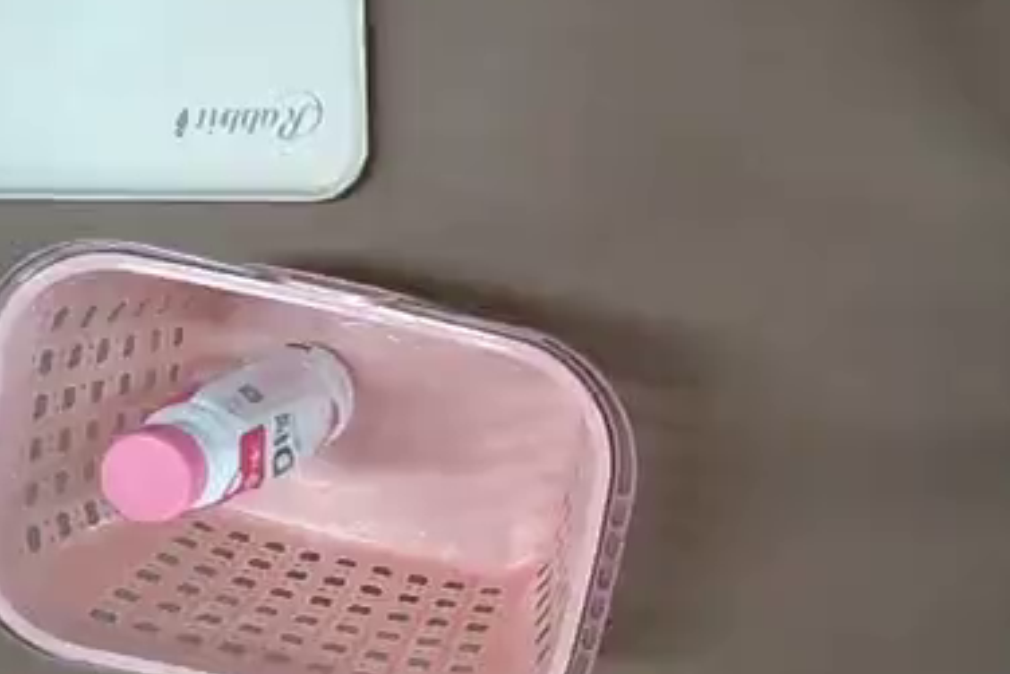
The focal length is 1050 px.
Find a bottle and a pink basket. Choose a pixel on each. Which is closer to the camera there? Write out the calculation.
Bottle: at (264, 417), depth ≈ 48.8 cm
Pink basket: at (412, 586), depth ≈ 61.1 cm
Comparison: 48.8 < 61.1
Closer: bottle
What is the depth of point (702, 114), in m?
0.599
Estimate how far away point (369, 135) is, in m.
0.605
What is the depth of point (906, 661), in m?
0.649
